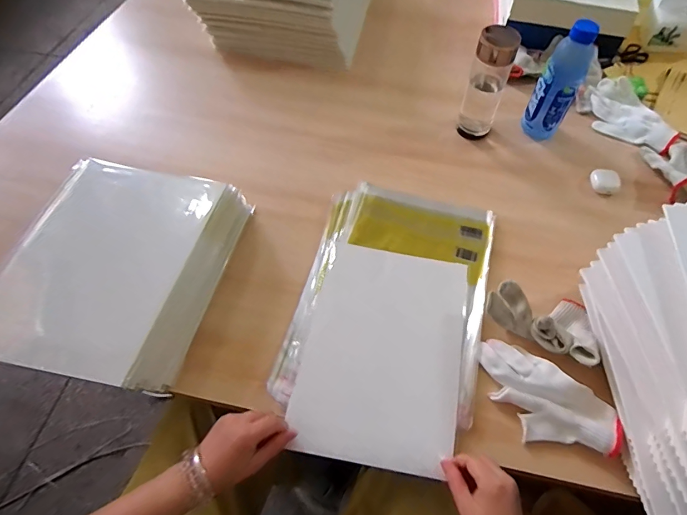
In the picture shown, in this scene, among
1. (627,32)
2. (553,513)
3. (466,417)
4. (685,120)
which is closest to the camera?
(466,417)

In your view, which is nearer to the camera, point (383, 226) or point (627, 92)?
point (383, 226)

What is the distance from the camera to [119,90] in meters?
0.982

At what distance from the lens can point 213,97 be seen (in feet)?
2.485

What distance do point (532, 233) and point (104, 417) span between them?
1256 mm

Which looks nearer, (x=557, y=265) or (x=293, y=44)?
(x=557, y=265)

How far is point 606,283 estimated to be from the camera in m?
0.451

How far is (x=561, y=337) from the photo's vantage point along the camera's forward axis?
19.58 inches

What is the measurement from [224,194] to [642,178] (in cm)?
72.1

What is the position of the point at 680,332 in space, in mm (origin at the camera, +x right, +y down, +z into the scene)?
(345, 77, 372)

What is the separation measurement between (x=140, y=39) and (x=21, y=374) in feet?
3.284

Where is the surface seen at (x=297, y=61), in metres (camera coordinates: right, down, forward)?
(-0.090, -0.403, 0.831)

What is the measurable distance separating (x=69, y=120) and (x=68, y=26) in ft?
4.810

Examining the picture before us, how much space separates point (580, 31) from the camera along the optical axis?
580 millimetres

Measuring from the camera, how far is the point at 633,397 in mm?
424

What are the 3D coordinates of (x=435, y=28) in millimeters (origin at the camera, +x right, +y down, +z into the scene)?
(223, -549, 930)

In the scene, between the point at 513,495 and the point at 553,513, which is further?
the point at 553,513

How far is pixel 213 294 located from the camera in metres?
0.579

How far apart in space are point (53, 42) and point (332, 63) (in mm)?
1645

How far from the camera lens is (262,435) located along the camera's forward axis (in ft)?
1.456

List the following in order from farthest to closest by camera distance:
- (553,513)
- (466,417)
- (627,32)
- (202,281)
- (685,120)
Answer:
(553,513) → (627,32) → (685,120) → (202,281) → (466,417)

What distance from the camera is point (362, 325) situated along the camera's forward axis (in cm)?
54.9

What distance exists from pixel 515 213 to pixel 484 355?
28.3 cm
